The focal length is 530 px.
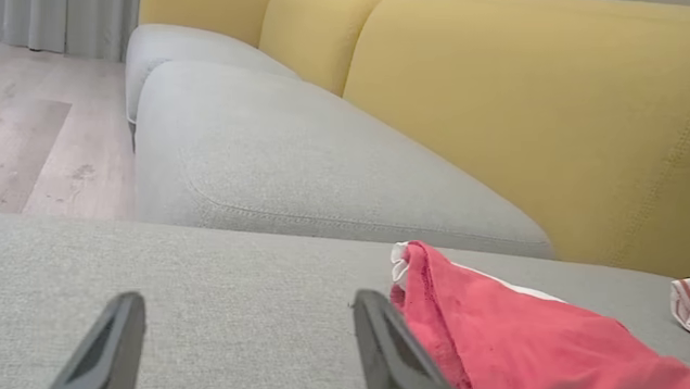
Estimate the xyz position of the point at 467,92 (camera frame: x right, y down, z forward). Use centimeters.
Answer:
(23.7, -19.9, 116.3)

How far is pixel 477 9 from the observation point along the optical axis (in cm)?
122.2

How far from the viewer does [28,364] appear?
0.212 meters

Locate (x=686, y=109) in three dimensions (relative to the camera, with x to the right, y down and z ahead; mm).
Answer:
(427, -104, 771)

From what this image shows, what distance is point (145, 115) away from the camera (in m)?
1.186

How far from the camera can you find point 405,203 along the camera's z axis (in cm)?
73.7

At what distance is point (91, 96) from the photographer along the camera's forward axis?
230.4 centimetres

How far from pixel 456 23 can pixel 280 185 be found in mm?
750

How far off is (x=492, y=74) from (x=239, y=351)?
3.097ft

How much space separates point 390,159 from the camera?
88.4 cm

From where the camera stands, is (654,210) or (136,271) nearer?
(136,271)

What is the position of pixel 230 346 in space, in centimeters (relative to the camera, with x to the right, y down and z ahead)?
(-6.0, 8.0, 26.9)

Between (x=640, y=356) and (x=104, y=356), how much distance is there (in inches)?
10.68

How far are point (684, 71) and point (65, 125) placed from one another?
1.756m

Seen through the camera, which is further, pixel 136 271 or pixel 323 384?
pixel 136 271

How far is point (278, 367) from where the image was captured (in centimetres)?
26.4

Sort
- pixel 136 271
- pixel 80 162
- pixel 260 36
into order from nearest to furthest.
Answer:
1. pixel 136 271
2. pixel 80 162
3. pixel 260 36

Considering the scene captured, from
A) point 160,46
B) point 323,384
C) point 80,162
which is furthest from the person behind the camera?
point 160,46

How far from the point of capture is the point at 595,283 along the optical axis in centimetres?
55.0

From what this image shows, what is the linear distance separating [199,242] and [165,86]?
90.6 cm

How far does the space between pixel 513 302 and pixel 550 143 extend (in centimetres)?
68.4

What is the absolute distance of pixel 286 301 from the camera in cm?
33.2

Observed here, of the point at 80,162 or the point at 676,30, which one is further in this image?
the point at 80,162
